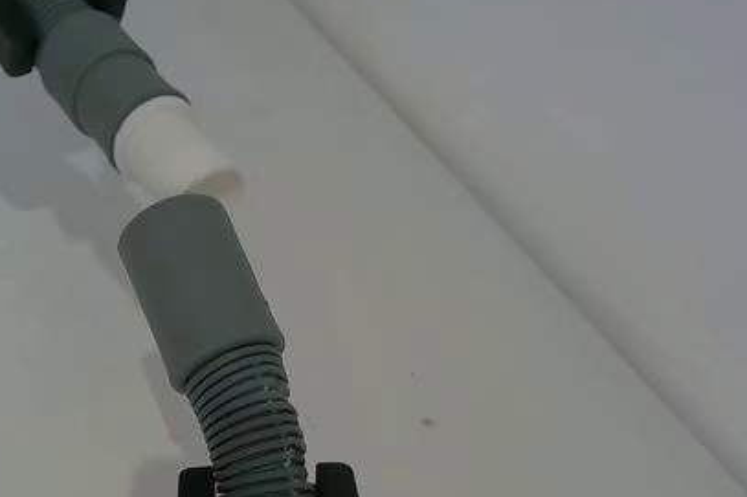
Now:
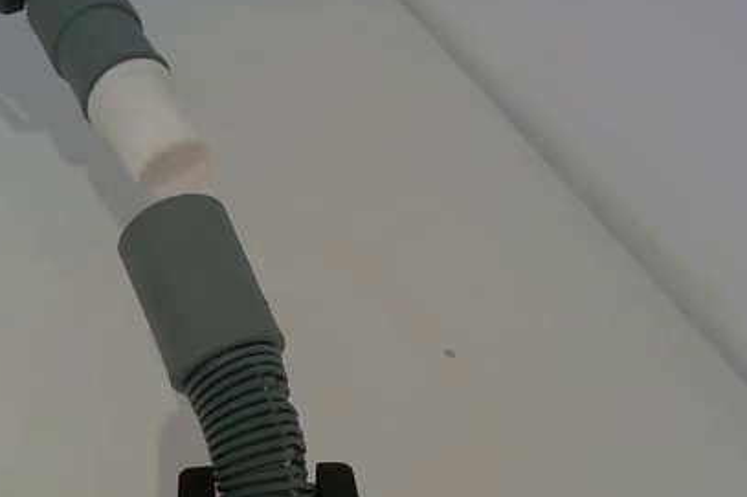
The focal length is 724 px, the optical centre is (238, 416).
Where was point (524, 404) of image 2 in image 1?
[497, 478]
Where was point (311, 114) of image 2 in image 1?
[294, 206]
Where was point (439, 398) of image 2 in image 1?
[420, 475]
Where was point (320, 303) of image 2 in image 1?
[308, 386]
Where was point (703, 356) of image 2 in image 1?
[659, 428]
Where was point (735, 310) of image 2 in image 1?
[686, 384]
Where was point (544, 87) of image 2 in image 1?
[506, 178]
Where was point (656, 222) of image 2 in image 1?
[611, 303]
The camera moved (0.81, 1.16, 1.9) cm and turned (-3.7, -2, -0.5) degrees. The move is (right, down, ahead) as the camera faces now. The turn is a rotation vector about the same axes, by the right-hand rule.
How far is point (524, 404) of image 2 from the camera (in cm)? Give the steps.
In image 1: (497, 478)
Lens distortion: small
Corrected for the turn = (497, 478) rotated by (3.7, 2, 0.5) degrees = (525, 434)
Parallax in y = 434 − 404 = 30 px
Pixels from centre = 434 − 416 = 18 px
Depth = (focal length × move down − pixels from centre × move ahead) ÷ parallax = (724 × 1.16 − 18 × 1.9) ÷ 30 = (839.84 − 34.2) ÷ 30 = 805.64 ÷ 30 = 26.9 cm
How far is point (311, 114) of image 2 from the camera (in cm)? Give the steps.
In image 1: (294, 206)
Lens distortion: small
Corrected for the turn = (294, 206) rotated by (3.7, 2, 0.5) degrees = (323, 154)
Parallax in y = 154 − 114 = 40 px
Pixels from centre = 154 − 416 = -262 px
Depth = (focal length × move down − pixels from centre × move ahead) ÷ parallax = (724 × 1.16 − (-262) × 1.9) ÷ 40 = (839.84 − (-497.8)) ÷ 40 = 1337.64 ÷ 40 = 33.4 cm
